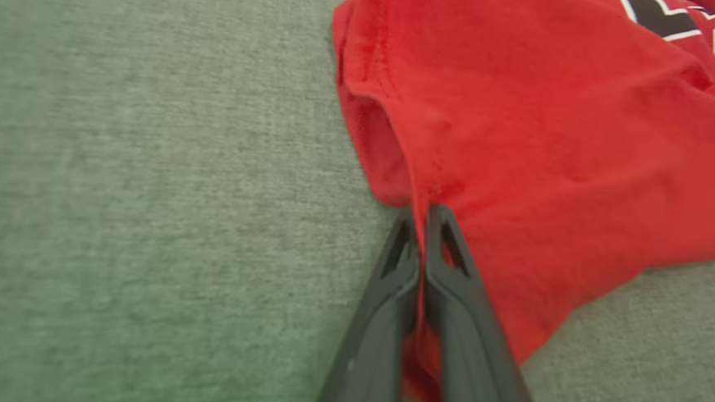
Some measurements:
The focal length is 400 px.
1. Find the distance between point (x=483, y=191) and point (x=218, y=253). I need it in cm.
6.9 cm
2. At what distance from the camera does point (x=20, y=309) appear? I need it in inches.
3.2 in
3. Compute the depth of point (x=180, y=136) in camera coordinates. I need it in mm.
104 mm
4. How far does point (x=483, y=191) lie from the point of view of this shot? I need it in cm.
11.1 cm
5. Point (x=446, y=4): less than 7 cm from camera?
no
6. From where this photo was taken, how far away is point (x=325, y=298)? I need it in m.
0.092 m
